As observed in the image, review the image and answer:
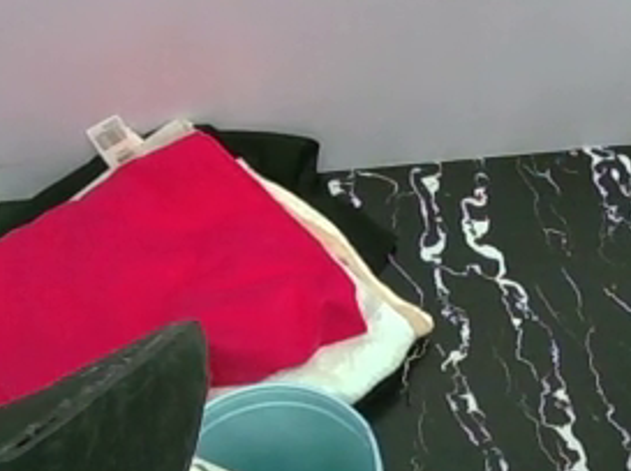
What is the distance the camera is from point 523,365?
644 millimetres

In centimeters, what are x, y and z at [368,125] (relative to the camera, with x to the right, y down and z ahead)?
(4.5, -9.0, 74.2)

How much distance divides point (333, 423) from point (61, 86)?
1.144ft

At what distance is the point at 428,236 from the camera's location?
0.729m

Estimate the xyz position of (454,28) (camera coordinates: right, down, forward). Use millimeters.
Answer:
(105, -156, 674)

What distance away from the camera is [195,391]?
0.147 metres

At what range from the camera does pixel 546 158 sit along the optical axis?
2.566ft

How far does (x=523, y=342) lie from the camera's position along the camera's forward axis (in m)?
0.656

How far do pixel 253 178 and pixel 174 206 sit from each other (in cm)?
6.1

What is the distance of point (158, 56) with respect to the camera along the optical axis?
67.1 centimetres

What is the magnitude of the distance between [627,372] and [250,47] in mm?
364

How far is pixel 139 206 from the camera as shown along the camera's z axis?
678 millimetres

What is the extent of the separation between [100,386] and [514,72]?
64.1 centimetres

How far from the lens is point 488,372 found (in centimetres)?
64.1

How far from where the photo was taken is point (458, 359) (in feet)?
2.134

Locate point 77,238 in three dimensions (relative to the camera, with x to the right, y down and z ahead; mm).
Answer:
(-162, 3, 667)

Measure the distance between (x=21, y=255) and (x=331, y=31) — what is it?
0.267 meters

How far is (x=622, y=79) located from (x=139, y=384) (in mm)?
683
